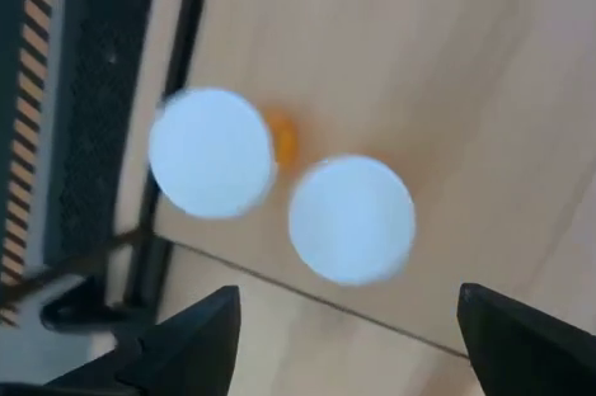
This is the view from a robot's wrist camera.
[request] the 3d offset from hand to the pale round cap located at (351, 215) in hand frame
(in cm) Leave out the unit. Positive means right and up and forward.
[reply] +0, +1, +4
